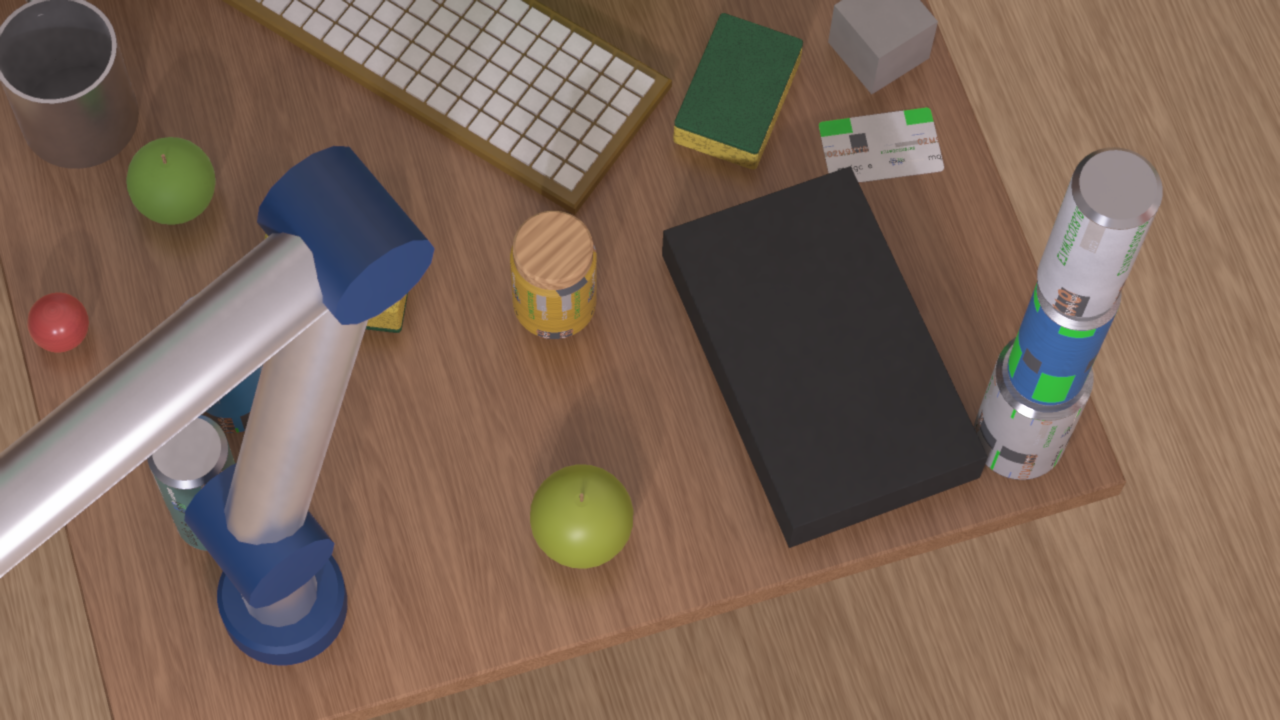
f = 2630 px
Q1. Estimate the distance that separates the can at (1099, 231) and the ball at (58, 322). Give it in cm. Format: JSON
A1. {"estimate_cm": 76}

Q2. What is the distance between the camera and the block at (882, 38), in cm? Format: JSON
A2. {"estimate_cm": 194}

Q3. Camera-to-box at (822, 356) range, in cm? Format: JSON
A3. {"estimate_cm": 185}

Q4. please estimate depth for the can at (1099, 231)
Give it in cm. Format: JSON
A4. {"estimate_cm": 152}

